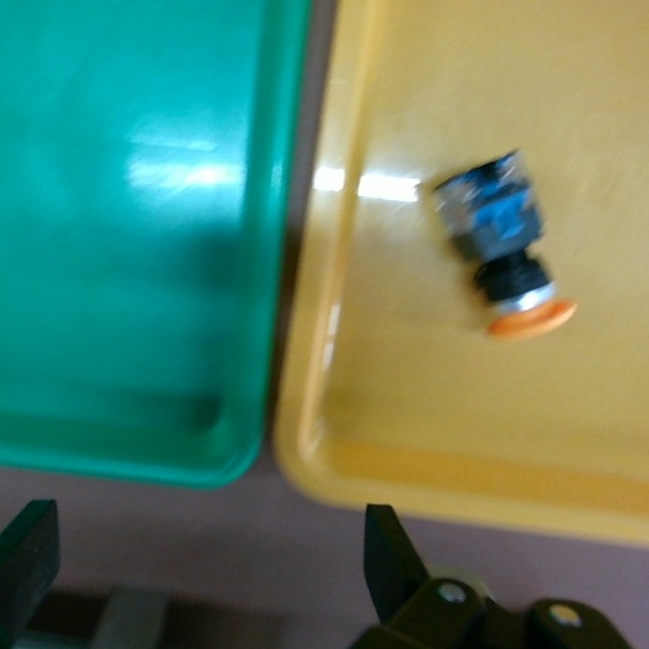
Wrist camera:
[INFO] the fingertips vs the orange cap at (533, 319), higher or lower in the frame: lower
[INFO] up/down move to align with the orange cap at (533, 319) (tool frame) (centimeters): up 5.4
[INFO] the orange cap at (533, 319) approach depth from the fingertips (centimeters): 7.7
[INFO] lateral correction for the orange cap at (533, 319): right
